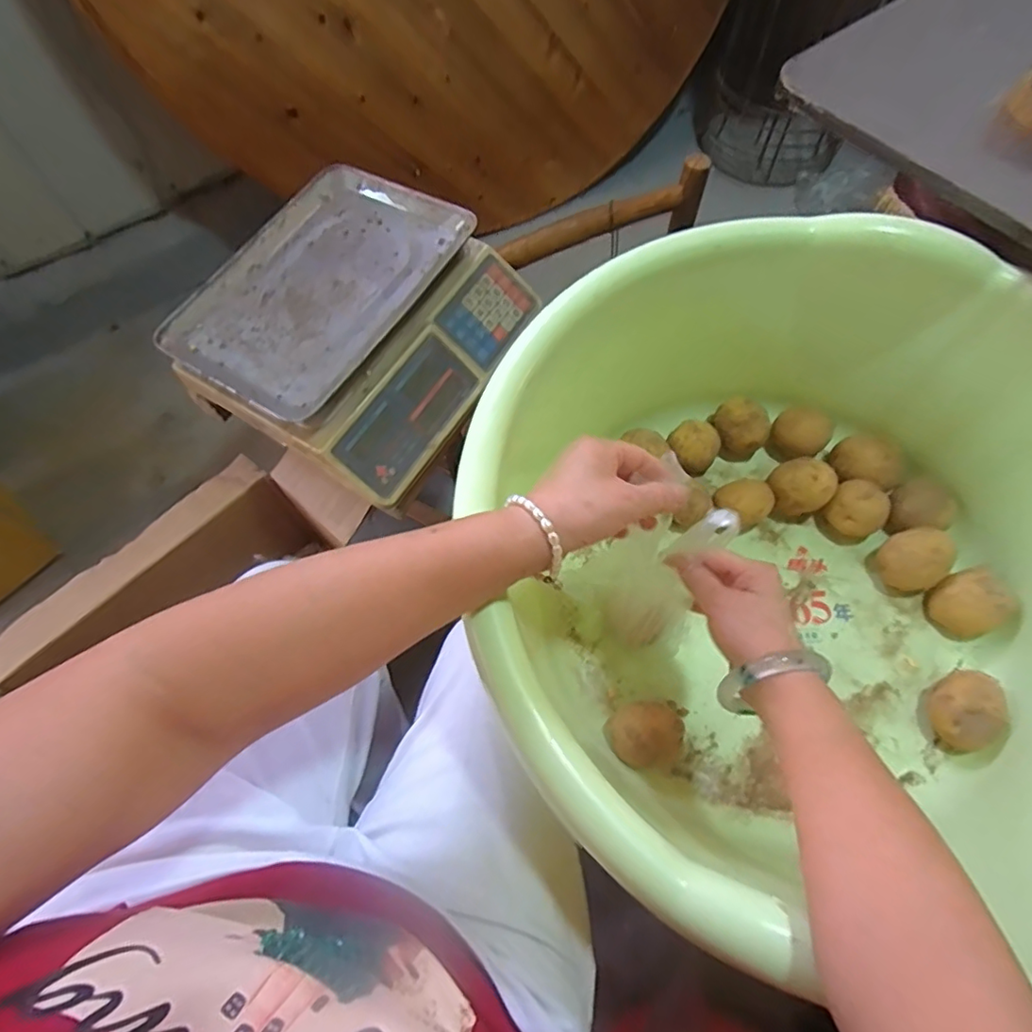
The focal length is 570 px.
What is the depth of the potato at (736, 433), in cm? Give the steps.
Edge pixels: (740, 397), (740, 461)
Physical size ≈ 7.3 cm
Apparent size = 461 - 397 = 64 px
Distance from the camera = focal length · physical size / apparent size = 570 · 7.3 / 64 = 65.0 cm
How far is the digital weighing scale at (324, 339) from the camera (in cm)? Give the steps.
Edge pixels: (227, 261), (470, 416)
Physical size ≈ 34.2 cm
Apparent size = √((470 - 227)² + (416 - 261)²) = 288 px
Distance from the camera = focal length · physical size / apparent size = 570 · 34.2 / 288 = 67.7 cm
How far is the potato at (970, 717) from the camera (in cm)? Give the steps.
Edge pixels: (921, 714), (1008, 714)
Physical size ≈ 7.9 cm
Apparent size = 1008 - 921 = 87 px
Distance from the camera = focal length · physical size / apparent size = 570 · 7.9 / 87 = 51.8 cm
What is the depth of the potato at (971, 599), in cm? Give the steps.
Edge pixels: (937, 630), (1002, 581)
Physical size ≈ 7.8 cm
Apparent size = √((1002 - 937)² + (630 - 581)²) = 81 px
Distance from the camera = focal length · physical size / apparent size = 570 · 7.8 / 81 = 54.9 cm
